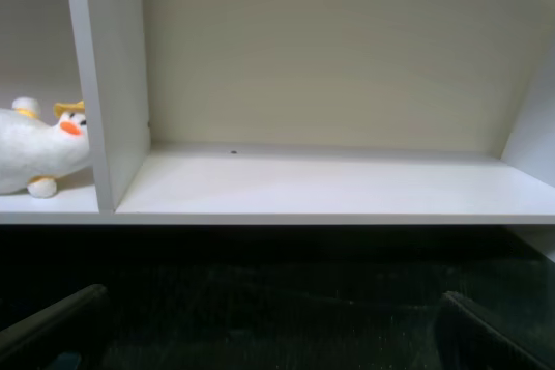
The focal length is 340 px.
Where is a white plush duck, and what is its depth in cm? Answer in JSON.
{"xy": [17, 151], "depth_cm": 29.1}
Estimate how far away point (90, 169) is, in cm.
36.5
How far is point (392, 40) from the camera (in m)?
0.44
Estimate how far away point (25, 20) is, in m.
0.36
